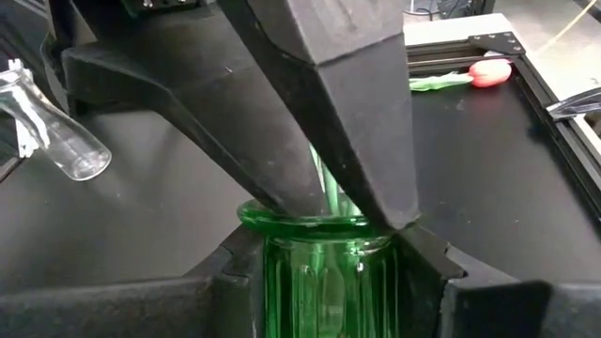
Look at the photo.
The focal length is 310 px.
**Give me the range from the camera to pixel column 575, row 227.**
27.0 centimetres

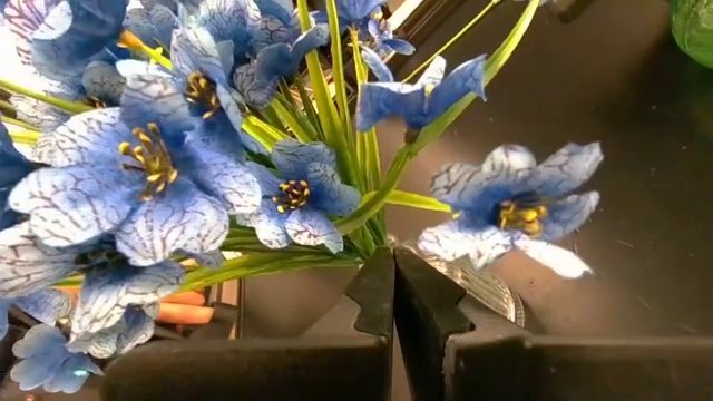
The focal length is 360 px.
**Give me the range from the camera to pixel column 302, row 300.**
46.2 centimetres

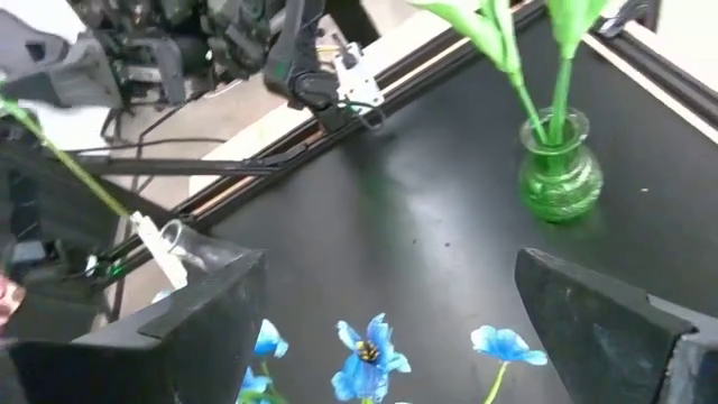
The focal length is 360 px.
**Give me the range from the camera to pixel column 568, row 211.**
35.8 centimetres

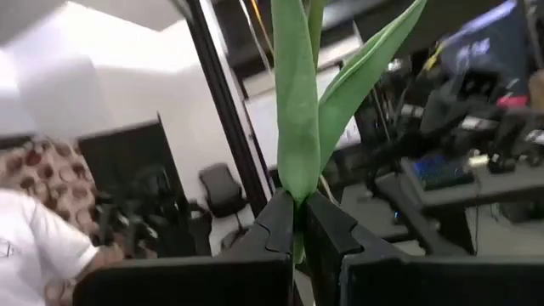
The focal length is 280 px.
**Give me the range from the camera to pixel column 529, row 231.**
85.8 centimetres

